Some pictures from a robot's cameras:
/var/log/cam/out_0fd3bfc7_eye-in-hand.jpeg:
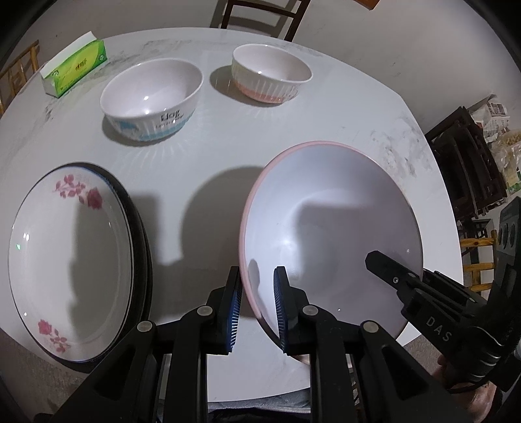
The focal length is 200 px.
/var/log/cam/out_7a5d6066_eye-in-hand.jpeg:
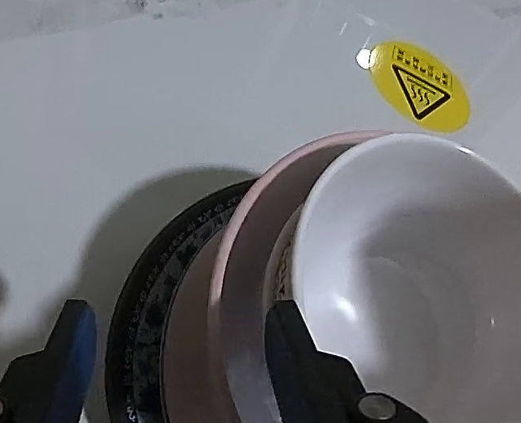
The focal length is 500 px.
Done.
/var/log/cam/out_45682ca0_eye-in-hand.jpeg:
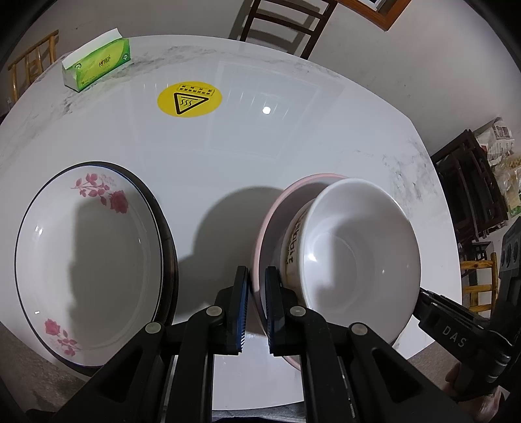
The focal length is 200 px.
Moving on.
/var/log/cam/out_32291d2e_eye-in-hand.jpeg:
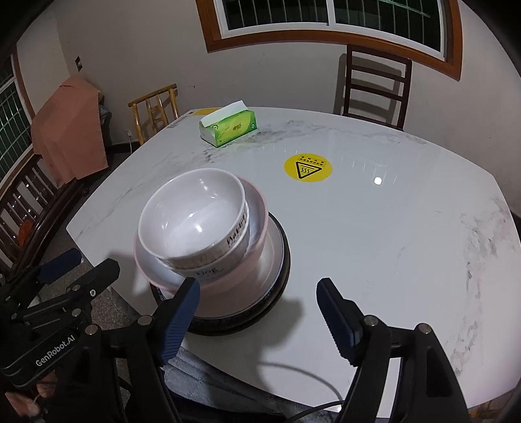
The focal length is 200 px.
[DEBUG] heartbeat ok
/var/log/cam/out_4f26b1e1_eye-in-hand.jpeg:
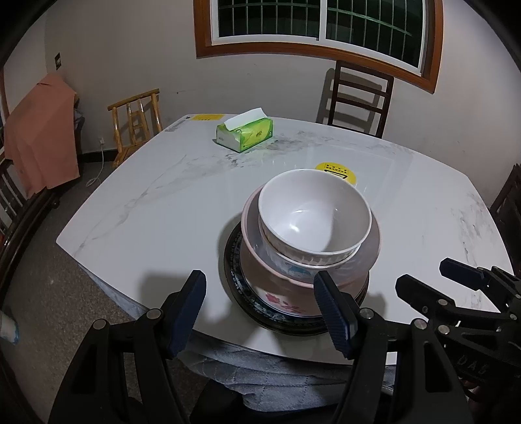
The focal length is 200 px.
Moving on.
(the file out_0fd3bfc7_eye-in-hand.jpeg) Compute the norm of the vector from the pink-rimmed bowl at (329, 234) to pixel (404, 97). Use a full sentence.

The pink-rimmed bowl at (329, 234) and pixel (404, 97) are 1.499 m apart.

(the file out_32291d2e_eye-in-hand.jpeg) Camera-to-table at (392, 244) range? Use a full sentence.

From where the picture was taken, the table at (392, 244) is about 0.257 m away.

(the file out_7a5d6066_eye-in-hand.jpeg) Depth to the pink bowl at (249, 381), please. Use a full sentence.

Looking through the camera, the pink bowl at (249, 381) is about 0.131 m away.

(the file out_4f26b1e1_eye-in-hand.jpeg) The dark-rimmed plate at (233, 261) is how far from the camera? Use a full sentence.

The estimated depth of the dark-rimmed plate at (233, 261) from the camera is 0.251 m.

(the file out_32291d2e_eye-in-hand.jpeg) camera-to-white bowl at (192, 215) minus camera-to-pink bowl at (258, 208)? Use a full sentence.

The extra depth of the white bowl at (192, 215) over the pink bowl at (258, 208) is 0.031 m.

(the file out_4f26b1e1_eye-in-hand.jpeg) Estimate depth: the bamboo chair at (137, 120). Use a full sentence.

From the lens, the bamboo chair at (137, 120) is about 1.171 m away.

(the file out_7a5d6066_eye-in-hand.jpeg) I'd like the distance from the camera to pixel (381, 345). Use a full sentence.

The range from the camera to pixel (381, 345) is 0.189 m.

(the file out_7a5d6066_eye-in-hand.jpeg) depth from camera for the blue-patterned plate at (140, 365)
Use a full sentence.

The camera is separated from the blue-patterned plate at (140, 365) by 0.192 m.

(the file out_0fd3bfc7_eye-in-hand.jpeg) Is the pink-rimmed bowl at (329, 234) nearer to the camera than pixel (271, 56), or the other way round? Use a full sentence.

Of pixel (271, 56) and the pink-rimmed bowl at (329, 234), the camera is closer to the pink-rimmed bowl at (329, 234).

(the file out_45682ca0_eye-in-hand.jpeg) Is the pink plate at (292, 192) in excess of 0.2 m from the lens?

nope

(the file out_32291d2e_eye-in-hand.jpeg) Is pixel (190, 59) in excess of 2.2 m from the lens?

nope

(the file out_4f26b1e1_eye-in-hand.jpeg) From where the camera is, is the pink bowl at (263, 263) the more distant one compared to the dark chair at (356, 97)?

nope

